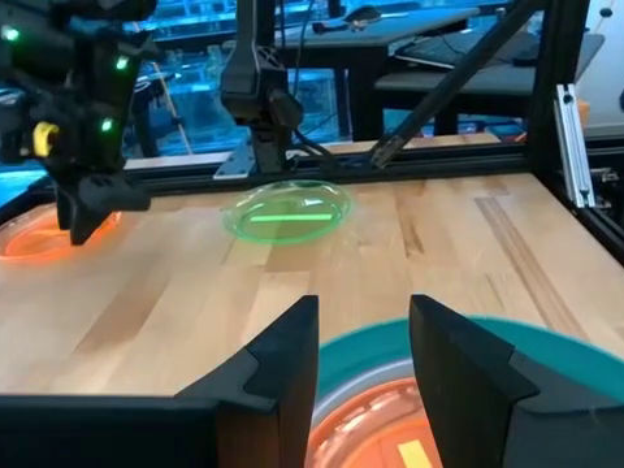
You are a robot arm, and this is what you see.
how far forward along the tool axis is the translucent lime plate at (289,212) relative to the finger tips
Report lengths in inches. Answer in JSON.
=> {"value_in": 15.7}
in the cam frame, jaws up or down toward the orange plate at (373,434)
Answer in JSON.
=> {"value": "down"}
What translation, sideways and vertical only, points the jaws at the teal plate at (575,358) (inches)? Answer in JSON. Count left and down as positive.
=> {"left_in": -5.5, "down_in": 3.8}
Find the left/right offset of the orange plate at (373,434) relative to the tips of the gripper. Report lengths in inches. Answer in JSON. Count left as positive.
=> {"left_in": -0.6}
